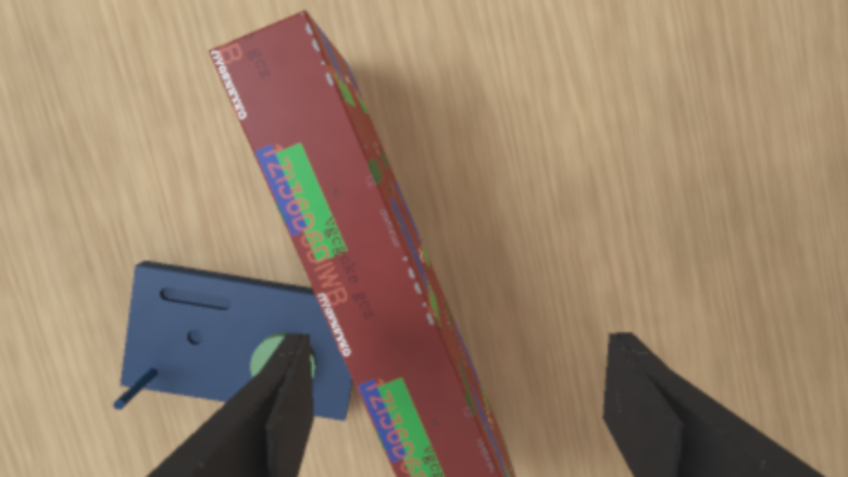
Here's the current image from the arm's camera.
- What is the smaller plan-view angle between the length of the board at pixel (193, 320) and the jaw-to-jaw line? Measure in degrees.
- 10°
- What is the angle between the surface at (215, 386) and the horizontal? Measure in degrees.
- 0°
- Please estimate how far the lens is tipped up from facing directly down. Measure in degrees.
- 10°
